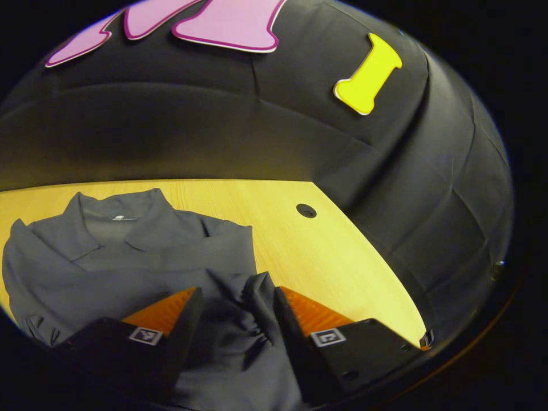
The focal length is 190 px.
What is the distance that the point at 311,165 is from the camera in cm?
48.0

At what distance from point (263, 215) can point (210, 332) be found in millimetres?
256

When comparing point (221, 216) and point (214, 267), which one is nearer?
point (214, 267)

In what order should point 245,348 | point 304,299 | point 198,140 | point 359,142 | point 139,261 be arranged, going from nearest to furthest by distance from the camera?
1. point 304,299
2. point 245,348
3. point 139,261
4. point 198,140
5. point 359,142

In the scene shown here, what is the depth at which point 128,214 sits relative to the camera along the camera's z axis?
22.9 cm

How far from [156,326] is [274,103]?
35.1cm

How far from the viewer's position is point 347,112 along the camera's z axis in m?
0.333

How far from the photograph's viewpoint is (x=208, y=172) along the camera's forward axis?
37.2 centimetres

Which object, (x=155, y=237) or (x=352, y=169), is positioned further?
(x=352, y=169)

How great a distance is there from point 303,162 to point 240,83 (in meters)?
0.280

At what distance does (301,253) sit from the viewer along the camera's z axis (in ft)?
1.009

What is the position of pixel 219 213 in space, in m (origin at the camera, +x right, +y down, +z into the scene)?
(-0.098, 0.017, 0.320)

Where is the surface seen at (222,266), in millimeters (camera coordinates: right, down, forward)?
(-66, 94, 224)

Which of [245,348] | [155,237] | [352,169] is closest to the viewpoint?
[245,348]

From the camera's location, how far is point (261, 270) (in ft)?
0.828

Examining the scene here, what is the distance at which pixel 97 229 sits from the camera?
179 millimetres

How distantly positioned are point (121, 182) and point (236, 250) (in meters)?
0.289

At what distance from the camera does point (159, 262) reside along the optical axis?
19.3 cm

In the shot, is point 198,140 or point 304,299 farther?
point 198,140

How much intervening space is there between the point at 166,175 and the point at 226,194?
0.452 feet

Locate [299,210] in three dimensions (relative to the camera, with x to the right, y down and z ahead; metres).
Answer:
(0.058, 0.012, 0.413)

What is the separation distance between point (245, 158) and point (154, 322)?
363mm

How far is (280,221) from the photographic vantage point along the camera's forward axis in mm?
361
